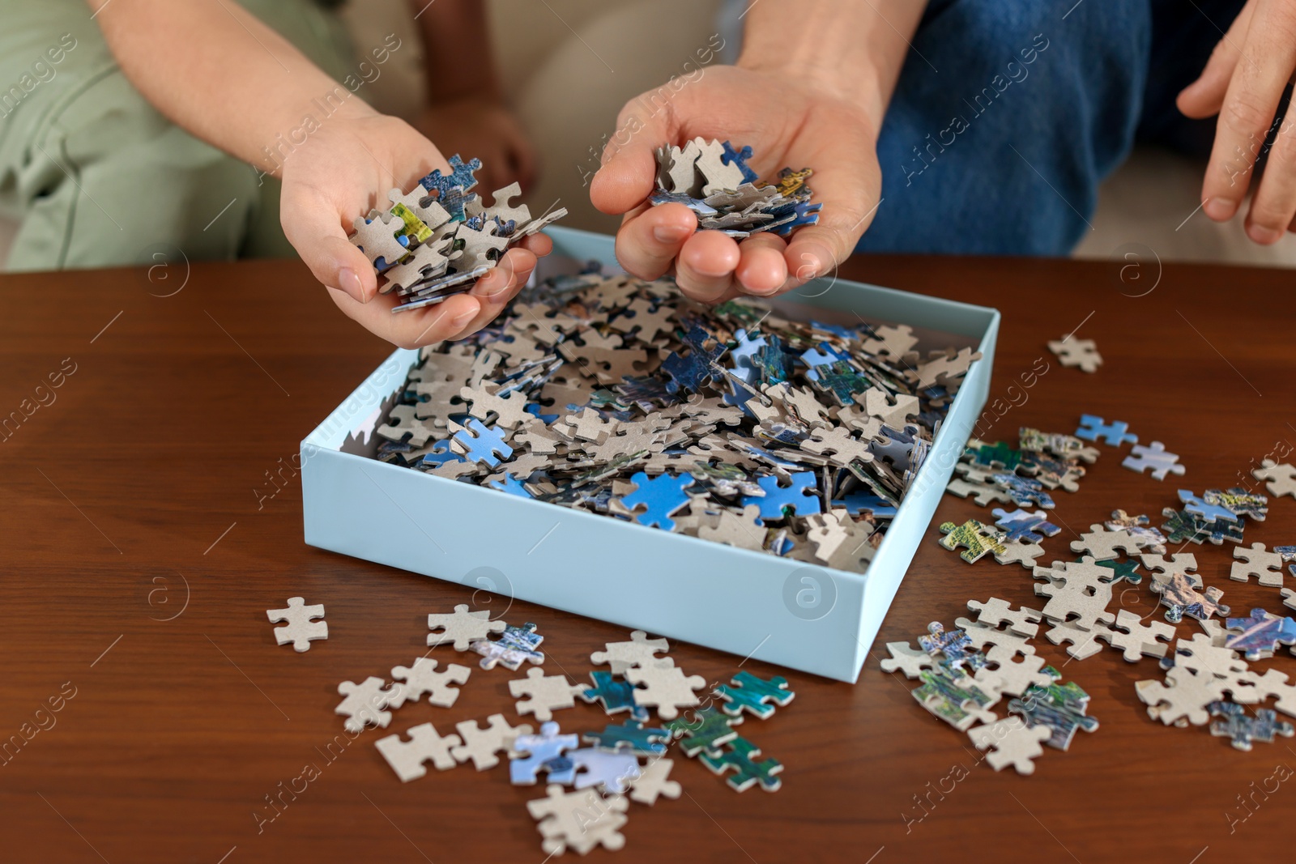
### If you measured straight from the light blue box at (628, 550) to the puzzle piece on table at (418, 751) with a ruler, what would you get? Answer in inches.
4.2

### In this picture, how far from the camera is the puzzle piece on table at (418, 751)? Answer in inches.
21.4

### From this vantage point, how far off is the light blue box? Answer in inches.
22.6

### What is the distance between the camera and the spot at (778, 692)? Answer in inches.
22.3

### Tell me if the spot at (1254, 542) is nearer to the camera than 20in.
No.

